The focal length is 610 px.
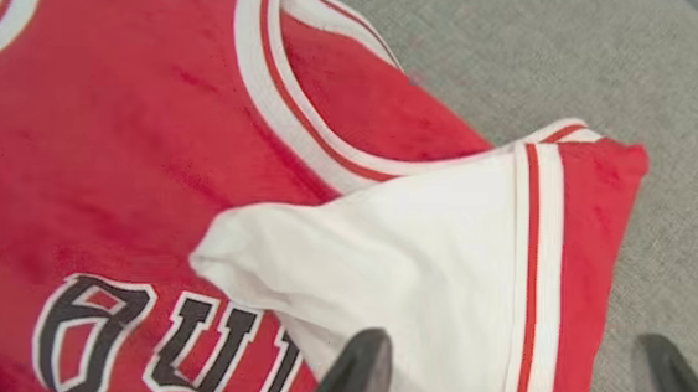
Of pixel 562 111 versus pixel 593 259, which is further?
pixel 562 111

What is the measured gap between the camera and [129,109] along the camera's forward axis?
0.234 metres

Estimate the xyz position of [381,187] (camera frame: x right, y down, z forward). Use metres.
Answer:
(0.011, -0.002, 0.208)

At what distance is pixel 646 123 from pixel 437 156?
0.105 metres

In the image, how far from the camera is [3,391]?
8.16 inches

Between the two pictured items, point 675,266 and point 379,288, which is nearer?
point 379,288

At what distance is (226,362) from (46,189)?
8.0cm

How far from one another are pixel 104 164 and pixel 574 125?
6.61 inches

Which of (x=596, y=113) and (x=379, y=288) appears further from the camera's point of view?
(x=596, y=113)

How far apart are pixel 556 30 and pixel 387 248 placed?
0.136 metres

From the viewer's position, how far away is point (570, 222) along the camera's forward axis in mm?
203

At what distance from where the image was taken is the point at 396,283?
0.199m

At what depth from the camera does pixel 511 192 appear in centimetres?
20.6

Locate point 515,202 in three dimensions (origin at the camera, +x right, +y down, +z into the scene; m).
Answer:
(0.056, 0.002, 0.205)

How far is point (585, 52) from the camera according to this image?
10.40 inches

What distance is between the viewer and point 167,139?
9.07 inches

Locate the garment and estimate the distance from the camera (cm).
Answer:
[67, 156], 22.5 cm

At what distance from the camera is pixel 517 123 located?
9.68 inches
